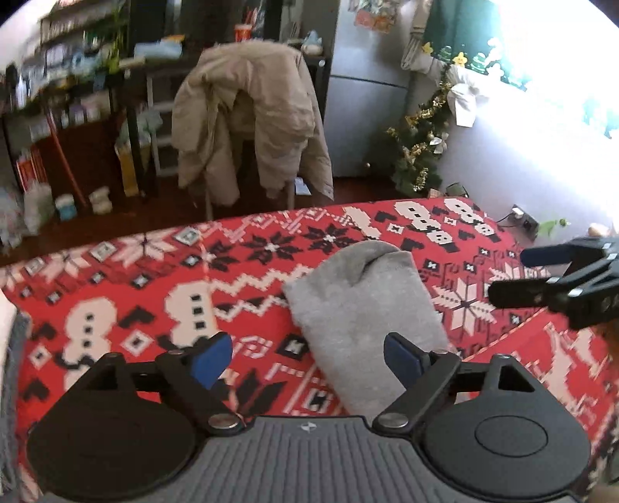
Input: What is the depth value of point (482, 103), in mm? Answer in JSON.
Output: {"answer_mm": 1003}
Input: What is the depth value of point (292, 332), in mm? Answer in JSON.
Output: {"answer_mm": 279}
Input: What is the depth value of point (245, 236), in mm? Answer in JSON.
Output: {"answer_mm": 384}
Input: What is the depth value of point (149, 170), in mm? Answer in JSON.
Output: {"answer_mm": 1386}
Input: What is the depth value of point (103, 446), in mm? Answer in JSON.
Output: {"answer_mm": 42}
